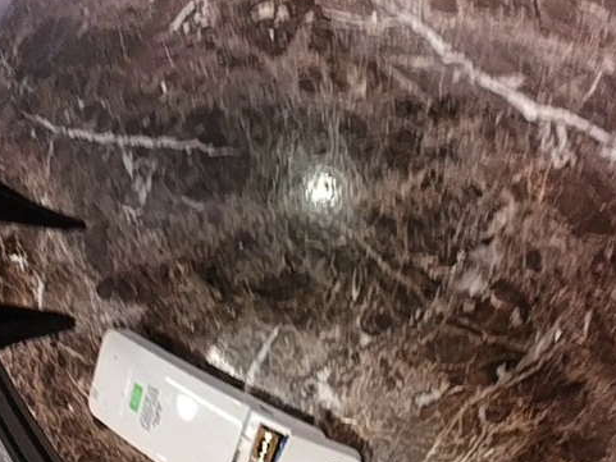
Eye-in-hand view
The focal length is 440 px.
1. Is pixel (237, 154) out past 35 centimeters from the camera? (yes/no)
no
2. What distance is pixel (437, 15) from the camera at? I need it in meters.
about 0.21 meters
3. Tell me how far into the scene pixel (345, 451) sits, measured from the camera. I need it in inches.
about 7 inches
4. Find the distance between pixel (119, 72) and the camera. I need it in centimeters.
about 30 centimeters
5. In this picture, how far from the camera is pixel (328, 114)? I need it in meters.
about 0.22 meters
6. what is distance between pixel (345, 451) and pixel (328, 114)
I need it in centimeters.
about 16 centimeters
